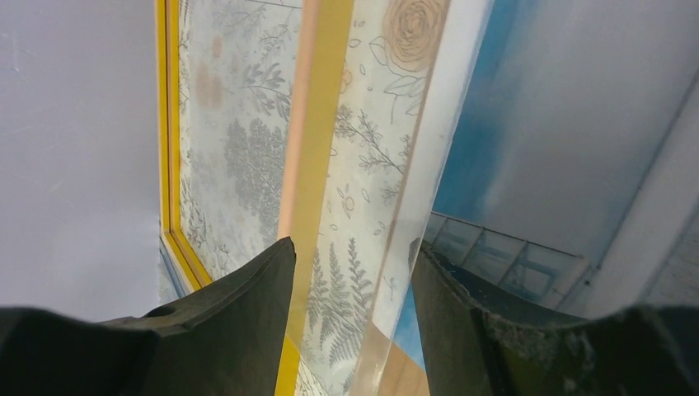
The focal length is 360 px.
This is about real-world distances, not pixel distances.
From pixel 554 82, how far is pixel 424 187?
0.060 metres

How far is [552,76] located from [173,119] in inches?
17.18

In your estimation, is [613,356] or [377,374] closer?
[613,356]

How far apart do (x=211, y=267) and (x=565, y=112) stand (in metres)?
0.384

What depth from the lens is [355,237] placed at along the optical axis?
19.2cm

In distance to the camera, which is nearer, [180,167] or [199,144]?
[199,144]

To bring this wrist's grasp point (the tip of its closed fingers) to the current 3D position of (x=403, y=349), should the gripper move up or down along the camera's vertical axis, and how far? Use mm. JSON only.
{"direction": "down", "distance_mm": 50}

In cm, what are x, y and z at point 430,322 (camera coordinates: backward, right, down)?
(-10.9, 2.4, 3.7)

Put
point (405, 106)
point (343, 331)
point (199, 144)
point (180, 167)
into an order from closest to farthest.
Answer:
point (405, 106) < point (343, 331) < point (199, 144) < point (180, 167)

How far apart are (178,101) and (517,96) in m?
0.419

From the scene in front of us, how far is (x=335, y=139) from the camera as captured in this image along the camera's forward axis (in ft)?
0.643

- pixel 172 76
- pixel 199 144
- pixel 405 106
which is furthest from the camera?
pixel 172 76

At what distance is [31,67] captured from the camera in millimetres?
399

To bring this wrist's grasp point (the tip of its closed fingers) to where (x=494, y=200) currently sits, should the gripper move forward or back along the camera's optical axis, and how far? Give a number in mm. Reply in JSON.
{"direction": "back", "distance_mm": 26}

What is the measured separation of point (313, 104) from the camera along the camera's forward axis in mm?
186

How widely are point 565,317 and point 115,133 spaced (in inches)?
22.18

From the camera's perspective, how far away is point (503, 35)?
114 millimetres

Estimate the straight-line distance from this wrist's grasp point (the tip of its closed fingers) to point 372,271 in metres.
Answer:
0.041

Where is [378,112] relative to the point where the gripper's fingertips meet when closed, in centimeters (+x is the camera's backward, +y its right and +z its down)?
(-1.9, 1.3, -6.0)

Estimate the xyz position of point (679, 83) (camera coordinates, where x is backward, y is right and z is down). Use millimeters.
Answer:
(-83, 77, -28)

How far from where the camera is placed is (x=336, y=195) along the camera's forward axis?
201 mm

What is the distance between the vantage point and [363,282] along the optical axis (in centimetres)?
19.1

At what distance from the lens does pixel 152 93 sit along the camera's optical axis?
483 mm

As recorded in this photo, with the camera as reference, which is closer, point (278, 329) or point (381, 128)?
point (278, 329)

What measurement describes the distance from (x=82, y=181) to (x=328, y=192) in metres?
0.459

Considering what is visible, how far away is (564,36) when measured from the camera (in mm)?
101

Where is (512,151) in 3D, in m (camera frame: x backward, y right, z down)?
(-0.116, 0.052, -0.017)
